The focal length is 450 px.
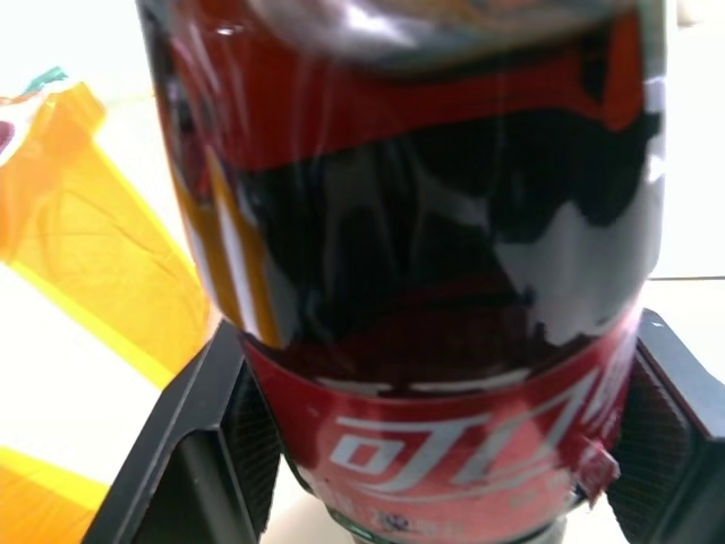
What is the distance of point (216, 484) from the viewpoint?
0.06 metres

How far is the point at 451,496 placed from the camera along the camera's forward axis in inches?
2.25

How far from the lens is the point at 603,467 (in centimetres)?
6.2

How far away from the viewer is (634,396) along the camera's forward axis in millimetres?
65

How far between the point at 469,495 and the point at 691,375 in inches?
1.35

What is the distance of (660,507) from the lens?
60 millimetres

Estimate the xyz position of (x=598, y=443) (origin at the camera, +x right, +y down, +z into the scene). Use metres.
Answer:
(0.033, 0.024, 0.061)

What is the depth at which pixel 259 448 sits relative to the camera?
2.63 inches

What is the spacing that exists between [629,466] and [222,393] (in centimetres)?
6.0

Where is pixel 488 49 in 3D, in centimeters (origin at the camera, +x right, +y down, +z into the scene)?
(1.2, -2.1, 4.1)

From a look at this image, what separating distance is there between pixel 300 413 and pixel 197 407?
0.01 meters

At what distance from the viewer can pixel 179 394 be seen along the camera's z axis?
0.204 feet

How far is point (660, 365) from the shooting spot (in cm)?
6.2

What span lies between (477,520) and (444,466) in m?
0.01

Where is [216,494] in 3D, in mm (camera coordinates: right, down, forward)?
(-19, 31, 61)

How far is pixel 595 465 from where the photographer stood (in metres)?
0.06

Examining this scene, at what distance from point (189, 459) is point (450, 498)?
0.112 feet
